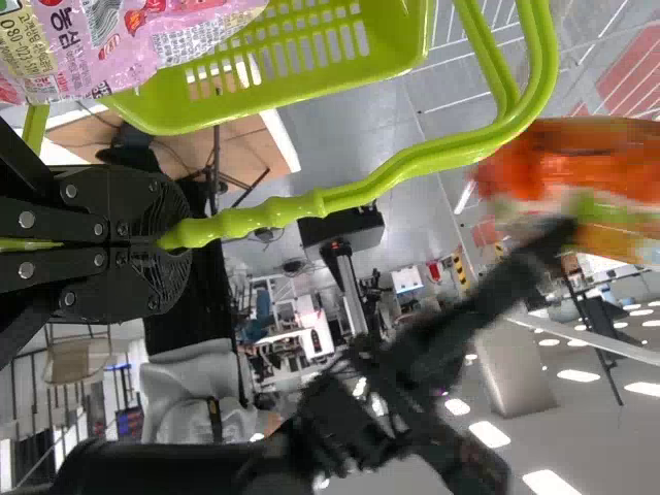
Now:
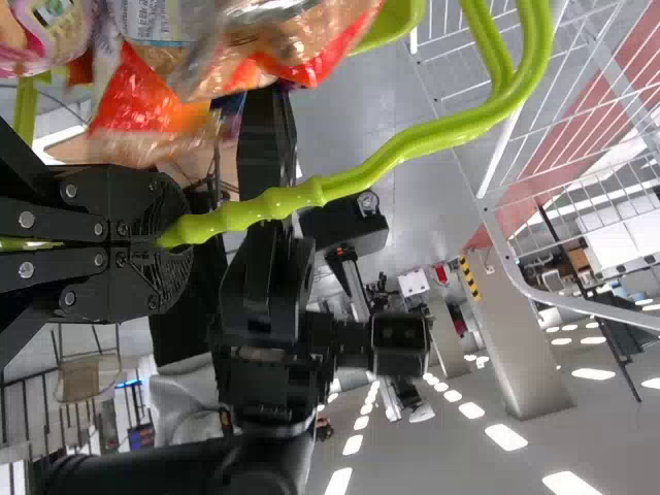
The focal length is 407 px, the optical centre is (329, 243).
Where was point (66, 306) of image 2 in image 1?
on the gripper
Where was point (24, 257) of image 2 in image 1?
on the gripper
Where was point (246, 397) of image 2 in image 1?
moved
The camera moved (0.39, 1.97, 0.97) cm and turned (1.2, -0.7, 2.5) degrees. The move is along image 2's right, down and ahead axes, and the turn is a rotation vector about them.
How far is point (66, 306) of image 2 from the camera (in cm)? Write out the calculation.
In image 1: it moves with the camera, so can't triangulate
Depth by eye ≈ 12.6 cm
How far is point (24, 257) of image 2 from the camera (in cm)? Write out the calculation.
In image 1: it moves with the camera, so can't triangulate
Depth by eye ≈ 10.6 cm
